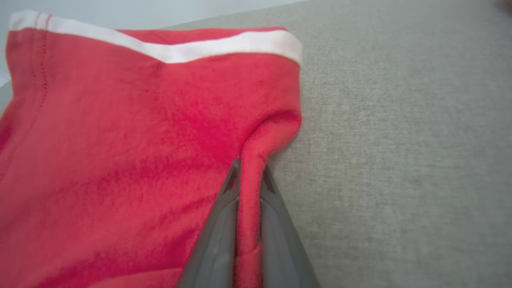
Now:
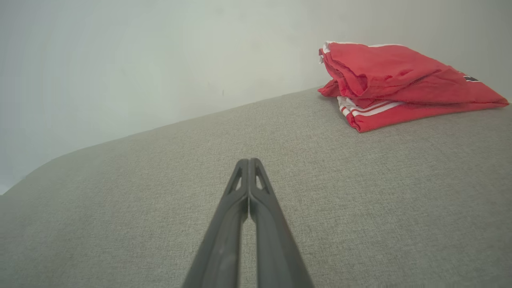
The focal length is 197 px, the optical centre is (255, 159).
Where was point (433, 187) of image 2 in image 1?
out of view
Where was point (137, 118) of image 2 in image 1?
[143, 16]
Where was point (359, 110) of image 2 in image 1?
out of view
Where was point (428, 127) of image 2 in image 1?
out of view
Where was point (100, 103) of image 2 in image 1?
out of view
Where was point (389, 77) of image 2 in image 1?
out of view
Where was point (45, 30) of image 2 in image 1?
out of view
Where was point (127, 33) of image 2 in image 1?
out of view
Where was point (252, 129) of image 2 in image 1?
[353, 50]
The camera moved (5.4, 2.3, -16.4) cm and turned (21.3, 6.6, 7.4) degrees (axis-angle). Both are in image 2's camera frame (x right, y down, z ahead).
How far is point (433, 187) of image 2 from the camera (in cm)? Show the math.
Match in image 1: out of view, so can't triangulate
Depth ≈ 17.7 cm
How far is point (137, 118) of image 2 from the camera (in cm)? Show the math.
Match in image 1: (143, 16)
Lens distortion: small
With the camera's turn undone = (143, 16) rotated by (-21.3, -6.6, -7.4) degrees = (120, 116)
Parallax in x = 120 − 137 = -17 px
Pixels from centre = 120 − 255 = -135 px
Depth = (focal length × move right − pixels from centre × move ahead) ÷ parallax = (197 × 5.4 − (-135) × (-16.4)) ÷ (-17) = (1063.8 − 2214) ÷ (-17) = -1150.2 ÷ (-17) = 67.7 cm
